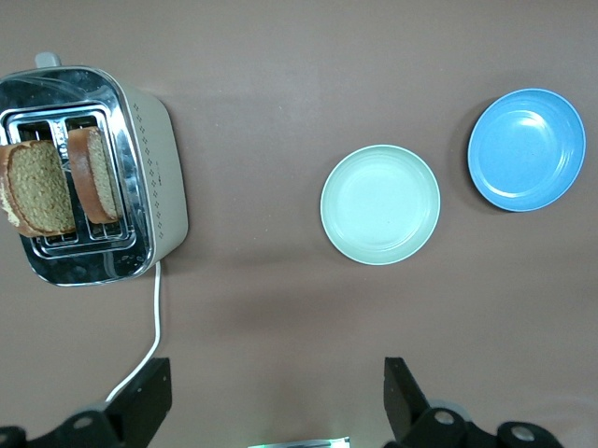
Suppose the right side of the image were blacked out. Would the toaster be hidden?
no

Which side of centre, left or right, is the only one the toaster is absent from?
right

